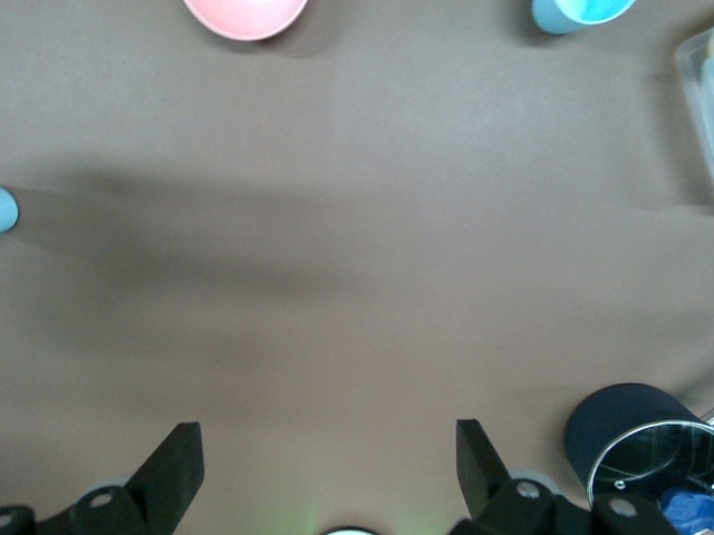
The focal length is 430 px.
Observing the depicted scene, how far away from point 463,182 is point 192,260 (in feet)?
1.113

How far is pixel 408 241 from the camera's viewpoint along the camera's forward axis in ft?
1.685

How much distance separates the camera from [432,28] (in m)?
0.450

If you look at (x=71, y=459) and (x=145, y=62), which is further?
(x=71, y=459)

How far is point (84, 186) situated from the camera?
1.681 feet

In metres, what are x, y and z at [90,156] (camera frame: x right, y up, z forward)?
(-0.316, 0.133, 0.503)

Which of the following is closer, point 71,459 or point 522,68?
point 522,68

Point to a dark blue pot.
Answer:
(630, 445)

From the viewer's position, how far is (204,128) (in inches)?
19.22

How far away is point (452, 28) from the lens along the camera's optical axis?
17.68 inches

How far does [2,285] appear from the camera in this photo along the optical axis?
21.72 inches

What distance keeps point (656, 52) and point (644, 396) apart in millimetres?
391

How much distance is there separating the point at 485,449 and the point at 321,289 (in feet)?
1.376

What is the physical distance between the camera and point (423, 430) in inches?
23.05

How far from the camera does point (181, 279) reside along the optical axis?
540 mm

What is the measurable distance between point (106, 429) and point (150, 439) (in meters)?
0.064

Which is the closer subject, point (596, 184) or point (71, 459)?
point (596, 184)

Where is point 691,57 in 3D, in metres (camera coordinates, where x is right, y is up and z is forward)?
(0.341, 0.218, 0.441)
